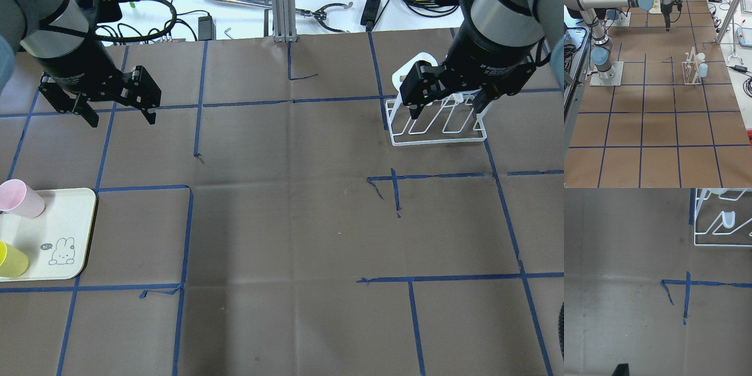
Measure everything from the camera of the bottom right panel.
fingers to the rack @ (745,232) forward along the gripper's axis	33.7 centimetres
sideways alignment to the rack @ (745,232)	14.9 centimetres to the right
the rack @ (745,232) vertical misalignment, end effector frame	16.5 centimetres up
